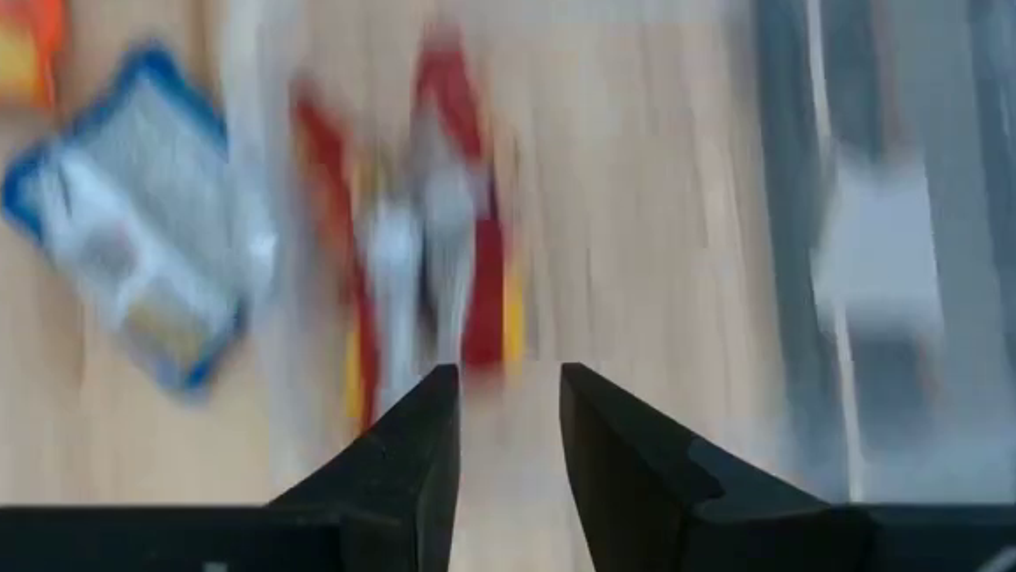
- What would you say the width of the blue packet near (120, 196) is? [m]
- 0.138 metres
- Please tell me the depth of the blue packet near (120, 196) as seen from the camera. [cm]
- 29.1 centimetres
